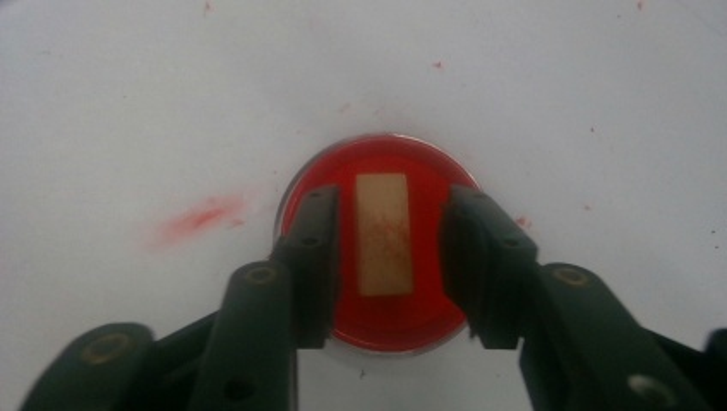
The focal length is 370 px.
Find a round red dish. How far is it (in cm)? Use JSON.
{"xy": [402, 322], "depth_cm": 12.5}
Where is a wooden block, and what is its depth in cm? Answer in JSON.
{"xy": [383, 192], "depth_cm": 10.7}
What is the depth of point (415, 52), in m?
0.162
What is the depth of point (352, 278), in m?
0.114
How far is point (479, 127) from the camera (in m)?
0.158
